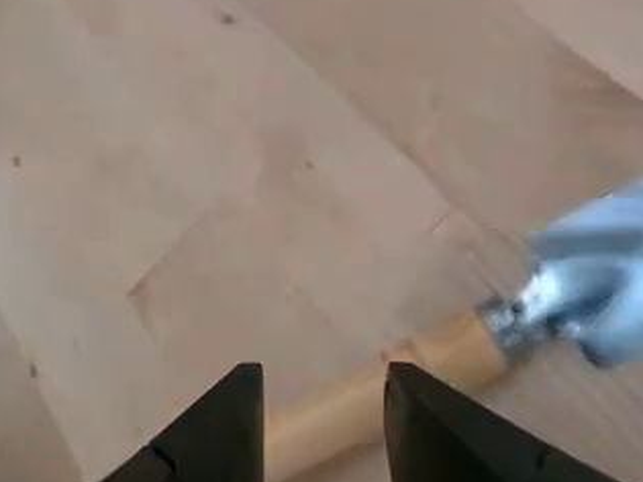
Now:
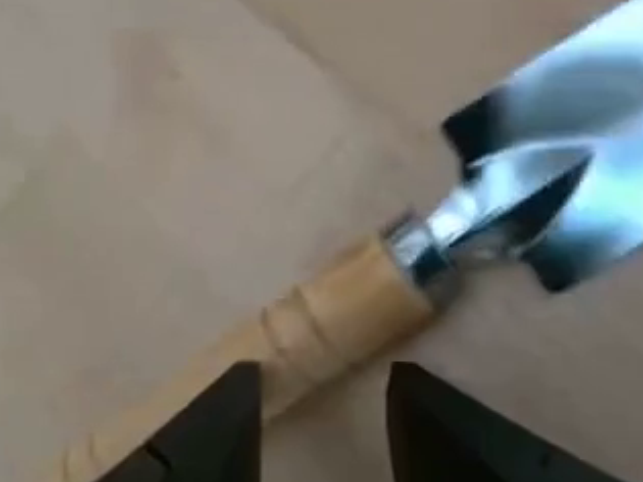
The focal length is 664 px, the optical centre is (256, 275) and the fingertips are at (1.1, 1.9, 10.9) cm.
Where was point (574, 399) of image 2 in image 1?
[606, 443]
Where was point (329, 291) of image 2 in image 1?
[433, 344]
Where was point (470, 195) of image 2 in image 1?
[544, 288]
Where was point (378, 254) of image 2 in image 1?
[473, 321]
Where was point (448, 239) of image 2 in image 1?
[526, 318]
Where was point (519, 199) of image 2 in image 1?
[574, 297]
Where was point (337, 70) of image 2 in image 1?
[442, 182]
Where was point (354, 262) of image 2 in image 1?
[453, 325]
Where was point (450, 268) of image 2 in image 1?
[525, 339]
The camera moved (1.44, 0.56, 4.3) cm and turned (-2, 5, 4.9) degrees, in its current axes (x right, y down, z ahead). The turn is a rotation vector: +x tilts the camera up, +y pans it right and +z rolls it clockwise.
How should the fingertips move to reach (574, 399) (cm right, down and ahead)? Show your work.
Match in image 1: (606, 443)
Lens distortion: small, but the point shifts too little to triangulate reliably
Estimated depth ≈ 9.7 cm
Right of the camera = (x − centre x) × depth / focal length = (574 − 256) × 9.7 / 664 = 4.6 cm
Down from the camera = (y − centre y) × depth / focal length = (399 − 275) × 9.7 / 664 = 1.8 cm
From the fingertips = (right, down, depth) − fingertips = (4.6, 1.8, 9.7) − (1.1, 1.9, 10.9) = (3.5, -0.1, -1.2) cm
Is that point where the fingertips would close? maybe
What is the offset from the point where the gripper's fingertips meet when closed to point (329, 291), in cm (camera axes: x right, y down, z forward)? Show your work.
Match in image 1: (433, 344)
Lens distortion: small
With the camera's turn undone = (433, 344) rotated by (2, -5, -4.9) degrees = (376, 307)
Parallax in x = 376 − 329 = 47 px
Pixels from centre = 376 − 256 = 120 px
Depth = (focal length × move right − pixels from centre × move ahead) / parallax = (664 × 1.44 − 120 × 4.3) / 47 = (956.16 − 516) / 47 = 440.16 / 47 = 9.4 cm
Right of the camera = (x − centre x) × depth / focal length = (329 − 256) × 9.4 / 664 = 1.0 cm
Down from the camera = (y − centre y) × depth / focal length = (291 − 275) × 9.4 / 664 = 0.2 cm
From the fingertips = (right, down, depth) − fingertips = (1.0, 0.2, 9.4) − (1.1, 1.9, 10.9) = (-0.1, -1.7, -1.5) cm
Is that point where the fingertips would close? no
